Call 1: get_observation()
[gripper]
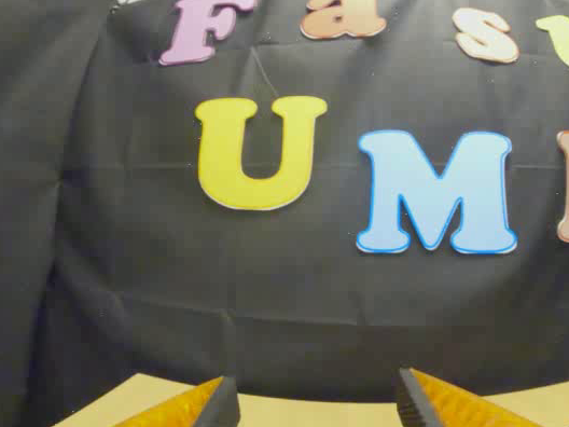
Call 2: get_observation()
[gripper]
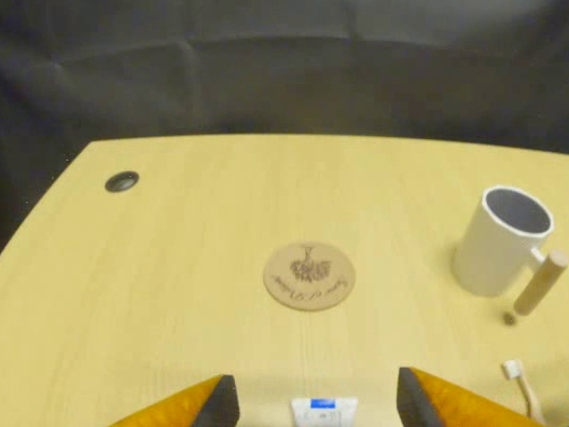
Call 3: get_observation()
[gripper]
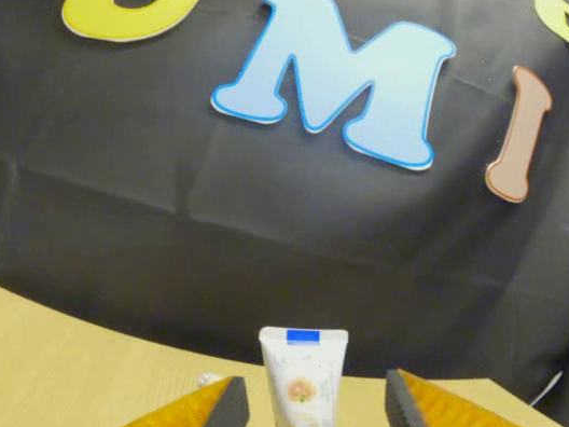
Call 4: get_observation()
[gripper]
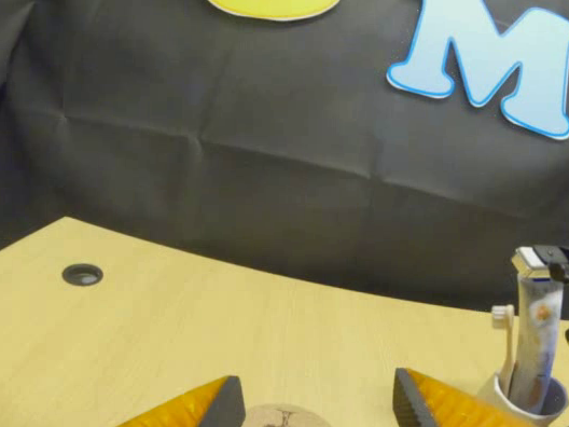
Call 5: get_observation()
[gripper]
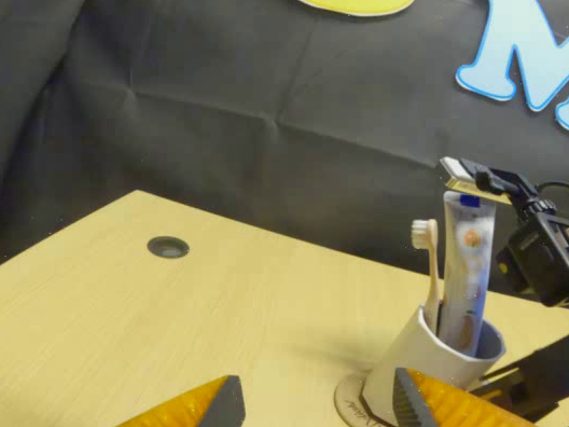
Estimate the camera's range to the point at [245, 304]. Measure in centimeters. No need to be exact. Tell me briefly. About 43 centimeters from the camera.
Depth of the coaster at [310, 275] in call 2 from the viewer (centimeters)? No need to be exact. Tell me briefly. 37 centimeters or so.
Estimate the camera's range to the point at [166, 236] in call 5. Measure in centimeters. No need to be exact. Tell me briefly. It's about 55 centimeters away.
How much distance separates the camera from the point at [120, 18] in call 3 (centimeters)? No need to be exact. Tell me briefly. Roughly 55 centimeters.
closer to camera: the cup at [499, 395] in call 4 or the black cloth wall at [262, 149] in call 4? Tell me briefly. The cup, I think.
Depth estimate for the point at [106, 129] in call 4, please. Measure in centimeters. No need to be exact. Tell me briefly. The camera is 69 centimeters from the point at [106, 129] in call 4.
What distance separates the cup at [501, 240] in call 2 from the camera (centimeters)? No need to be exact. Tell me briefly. About 28 centimeters from the camera.
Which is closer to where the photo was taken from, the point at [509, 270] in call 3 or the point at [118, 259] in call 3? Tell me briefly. The point at [118, 259] in call 3, by the look of it.
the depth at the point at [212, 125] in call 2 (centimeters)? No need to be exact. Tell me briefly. 79 centimeters, roughly.
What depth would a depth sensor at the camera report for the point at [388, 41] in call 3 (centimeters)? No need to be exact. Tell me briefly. The depth is 62 centimeters.
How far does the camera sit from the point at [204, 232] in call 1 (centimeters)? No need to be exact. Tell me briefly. It's about 92 centimeters away.
